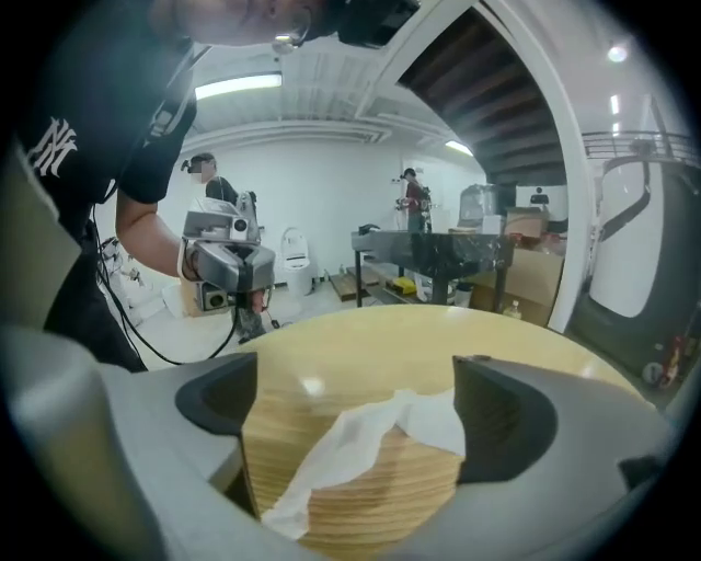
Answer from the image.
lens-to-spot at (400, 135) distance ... 9 ft
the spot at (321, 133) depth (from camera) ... 7 ft
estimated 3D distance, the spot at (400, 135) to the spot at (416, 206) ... 6 ft
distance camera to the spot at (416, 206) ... 8 ft
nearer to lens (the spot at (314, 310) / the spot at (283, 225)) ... the spot at (314, 310)
